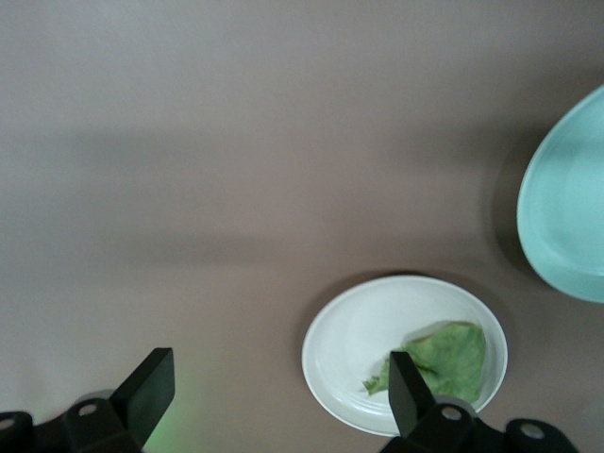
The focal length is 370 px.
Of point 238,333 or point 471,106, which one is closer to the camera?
point 471,106

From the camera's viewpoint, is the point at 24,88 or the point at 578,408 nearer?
the point at 24,88

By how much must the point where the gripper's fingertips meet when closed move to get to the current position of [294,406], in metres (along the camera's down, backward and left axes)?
(0.146, -0.268, 0.002)

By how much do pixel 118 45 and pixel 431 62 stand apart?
24.8 centimetres

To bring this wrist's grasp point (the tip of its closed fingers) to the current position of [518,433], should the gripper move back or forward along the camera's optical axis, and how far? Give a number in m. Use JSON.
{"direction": "back", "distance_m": 0.070}

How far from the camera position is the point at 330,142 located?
308mm

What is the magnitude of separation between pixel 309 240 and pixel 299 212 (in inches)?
1.13

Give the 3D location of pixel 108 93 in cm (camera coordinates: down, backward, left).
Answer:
(-11.5, -30.6, 16.6)

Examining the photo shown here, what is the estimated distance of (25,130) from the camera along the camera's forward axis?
1.066ft

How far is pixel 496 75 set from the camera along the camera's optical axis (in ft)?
0.912

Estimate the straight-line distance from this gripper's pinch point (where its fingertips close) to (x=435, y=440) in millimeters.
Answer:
85

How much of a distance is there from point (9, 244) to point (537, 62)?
51.0 cm

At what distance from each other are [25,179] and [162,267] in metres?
0.150

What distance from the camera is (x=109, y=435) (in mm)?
89

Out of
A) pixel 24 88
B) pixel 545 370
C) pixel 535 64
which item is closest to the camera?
pixel 535 64

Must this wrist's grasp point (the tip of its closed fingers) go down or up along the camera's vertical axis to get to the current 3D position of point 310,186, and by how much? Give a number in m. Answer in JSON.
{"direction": "up", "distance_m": 0.101}

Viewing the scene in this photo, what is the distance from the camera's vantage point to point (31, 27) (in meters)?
0.291

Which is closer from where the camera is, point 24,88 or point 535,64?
point 535,64

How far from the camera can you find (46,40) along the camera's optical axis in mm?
293

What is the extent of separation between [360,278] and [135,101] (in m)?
0.257

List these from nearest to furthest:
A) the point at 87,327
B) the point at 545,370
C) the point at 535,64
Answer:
the point at 535,64
the point at 545,370
the point at 87,327

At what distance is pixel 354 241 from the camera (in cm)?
34.2

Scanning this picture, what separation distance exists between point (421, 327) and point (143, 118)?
1.068ft

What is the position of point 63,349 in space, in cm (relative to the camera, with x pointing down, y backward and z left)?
(14.0, -42.6, 28.4)

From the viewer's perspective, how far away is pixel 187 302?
0.385m

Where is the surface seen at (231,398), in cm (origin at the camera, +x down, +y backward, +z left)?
(20.2, -43.6, 8.8)

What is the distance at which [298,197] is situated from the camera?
1.081ft
